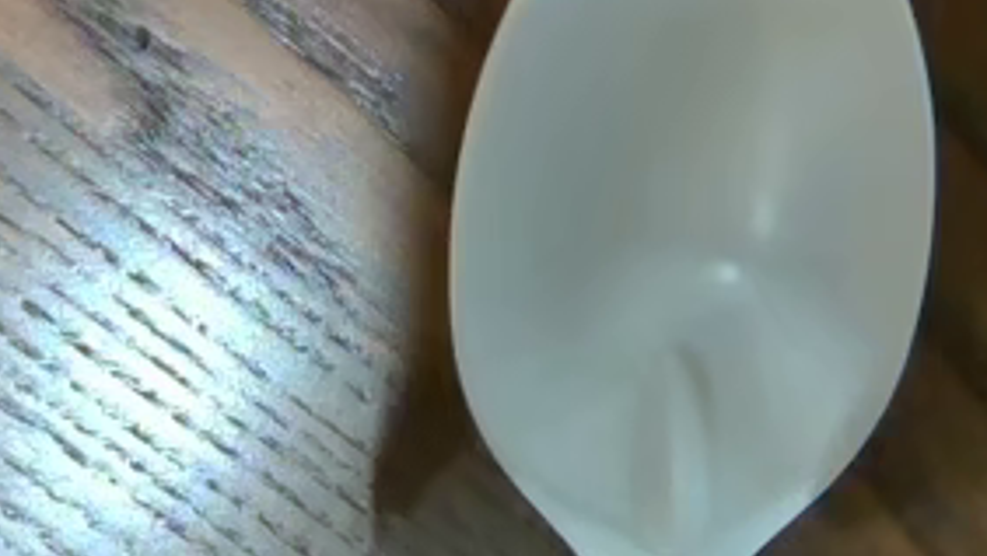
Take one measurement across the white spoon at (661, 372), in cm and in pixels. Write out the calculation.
True span ≈ 3.8 cm
Edges: (460, 372), (897, 372)
Span in pixels = 897 - 460 = 437 px
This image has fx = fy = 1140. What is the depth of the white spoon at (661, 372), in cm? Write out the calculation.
Distance from the camera = focal length × true span / span in pixels = 1140 × 3.8 / 437 = 9.9 cm
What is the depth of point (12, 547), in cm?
11.2
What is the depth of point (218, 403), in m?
0.107
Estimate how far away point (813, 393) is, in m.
0.099
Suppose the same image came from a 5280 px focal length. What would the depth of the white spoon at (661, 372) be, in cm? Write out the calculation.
Distance from the camera = focal length × true span / span in pixels = 5280 × 3.8 / 437 = 45.9 cm
